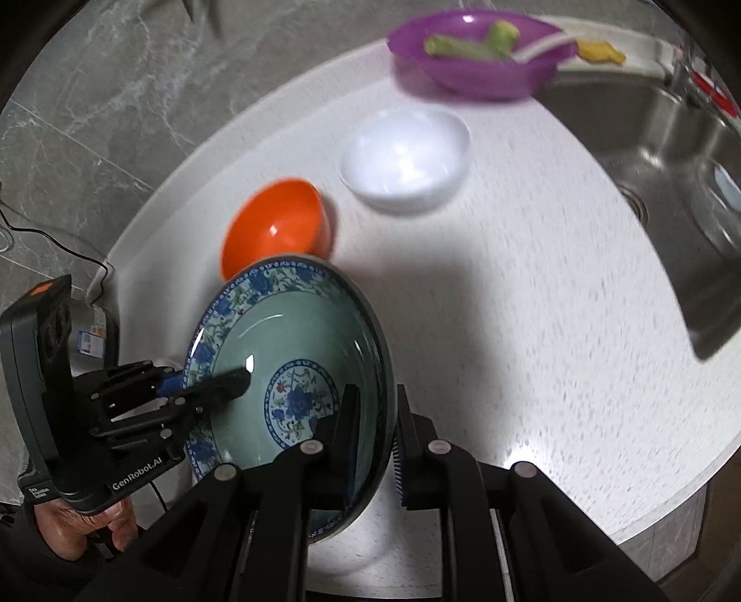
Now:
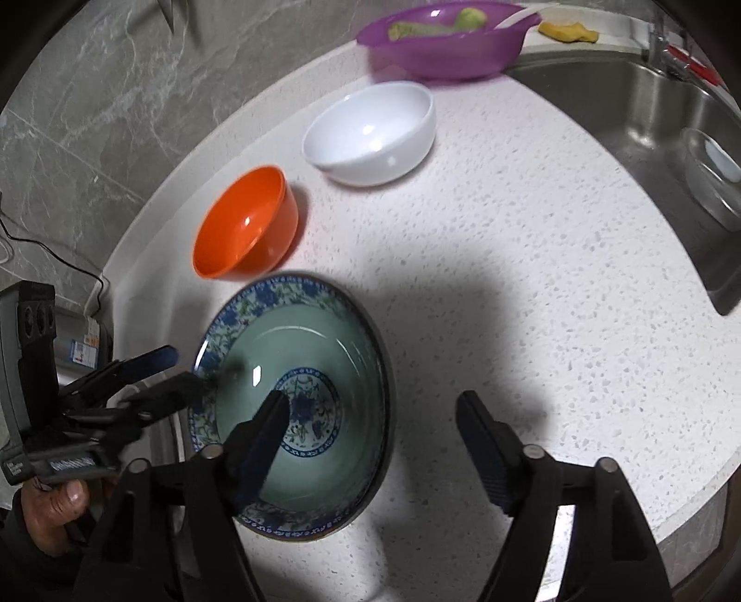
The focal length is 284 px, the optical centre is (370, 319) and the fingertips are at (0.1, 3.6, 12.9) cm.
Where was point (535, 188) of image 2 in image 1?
[554, 232]
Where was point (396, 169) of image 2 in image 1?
[429, 202]
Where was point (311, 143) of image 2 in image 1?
[347, 167]
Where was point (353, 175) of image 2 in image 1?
[386, 202]
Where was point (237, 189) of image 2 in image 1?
[265, 198]
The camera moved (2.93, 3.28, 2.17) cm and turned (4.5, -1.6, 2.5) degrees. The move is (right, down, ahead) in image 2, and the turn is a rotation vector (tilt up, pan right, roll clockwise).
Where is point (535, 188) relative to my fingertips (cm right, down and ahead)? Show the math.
Same point in image 1: (554, 232)
Lens distortion: too large to triangulate
Depth ≈ 16.2 cm
Right of the camera ≈ 11.8 cm
Down from the camera ≈ -9.4 cm
From the fingertips = (right, down, depth) - fingertips = (11.8, -9.4, 16.2) - (0.1, 3.6, 12.9) = (11.7, -13.0, 3.3) cm
Would closing now pinch that exact spot? no
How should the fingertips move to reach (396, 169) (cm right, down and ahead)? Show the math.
Same point in image 1: (429, 202)
Lens distortion: too large to triangulate
Depth ≈ 18.8 cm
Right of the camera ≈ 1.9 cm
Down from the camera ≈ -11.1 cm
From the fingertips = (right, down, depth) - fingertips = (1.9, -11.1, 18.8) - (0.1, 3.6, 12.9) = (1.8, -14.7, 5.9) cm
Would closing now pinch that exact spot? no
